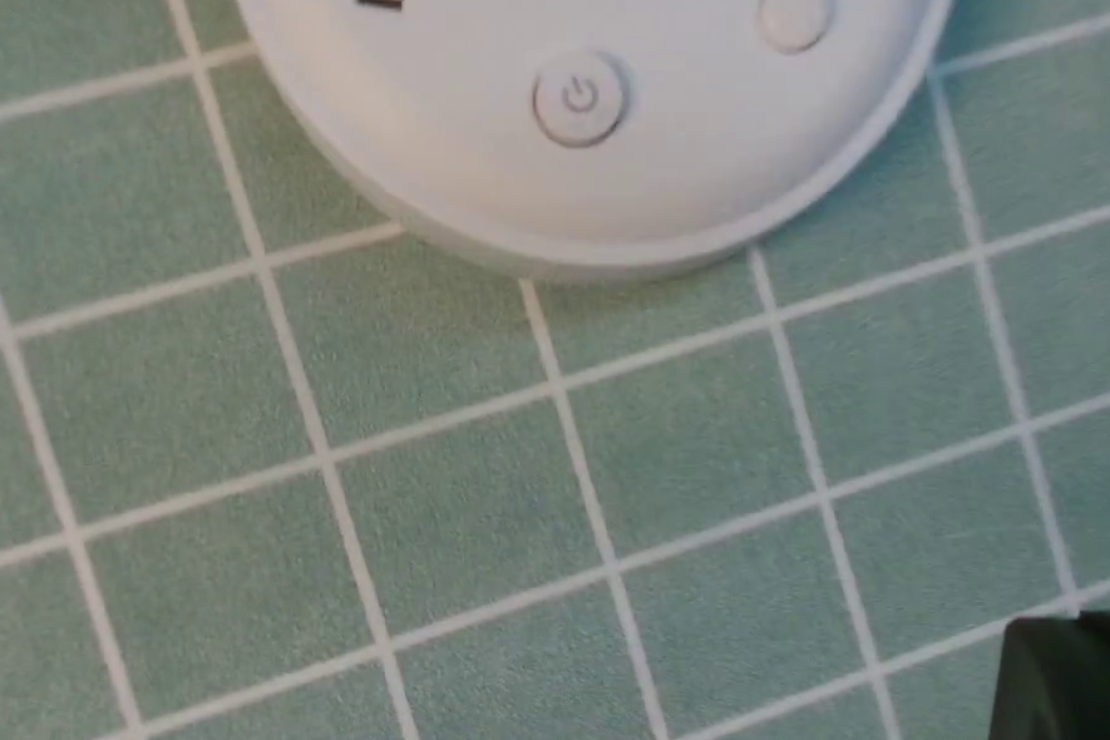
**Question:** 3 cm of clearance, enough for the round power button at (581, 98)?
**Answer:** Yes

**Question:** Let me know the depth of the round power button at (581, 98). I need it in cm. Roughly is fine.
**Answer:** 19 cm

